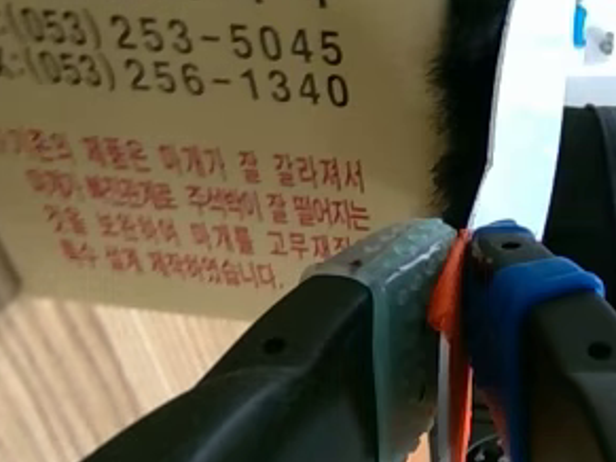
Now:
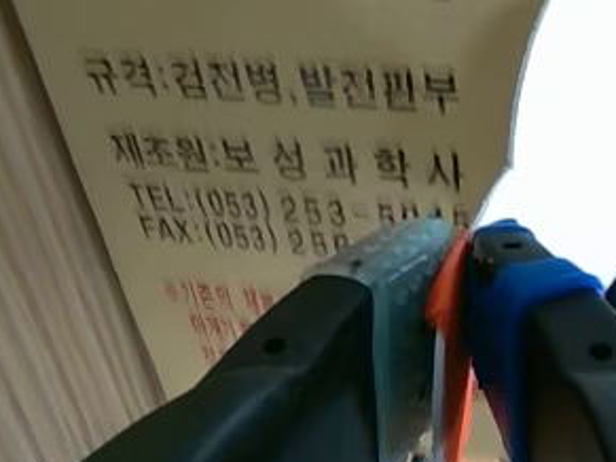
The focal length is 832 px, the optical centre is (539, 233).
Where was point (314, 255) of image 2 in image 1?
[159, 93]
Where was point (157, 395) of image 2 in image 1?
[10, 269]
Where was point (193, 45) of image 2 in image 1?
out of view
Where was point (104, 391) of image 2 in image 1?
out of view
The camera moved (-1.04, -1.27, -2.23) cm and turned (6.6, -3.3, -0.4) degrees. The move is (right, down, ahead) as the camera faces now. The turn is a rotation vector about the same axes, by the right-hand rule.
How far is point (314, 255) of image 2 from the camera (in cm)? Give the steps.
In image 1: (159, 93)
Lens distortion: small
Without the rotation = (159, 93) rotated by (-6.6, 3.3, 0.4) degrees = (220, 190)
Shift in x = 220 - 314 = -94 px
Pixels from centre = 220 - 539 = -319 px
Depth = (focal length · move right - pixels from centre · move ahead) / shift = (832 · (-1.04) - (-319) · (-2.23)) / (-94) = (-865.28 - 711.37) / (-94) = -1576.65 / (-94) = 16.8 cm
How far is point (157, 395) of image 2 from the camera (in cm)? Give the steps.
In image 1: (10, 269)
Lens distortion: too large to triangulate
Estimated depth ≈ 20.5 cm
